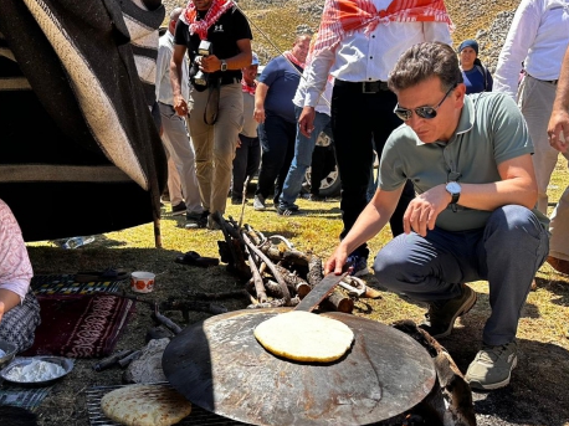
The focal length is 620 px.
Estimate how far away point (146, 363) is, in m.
3.045
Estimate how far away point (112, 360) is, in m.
3.293
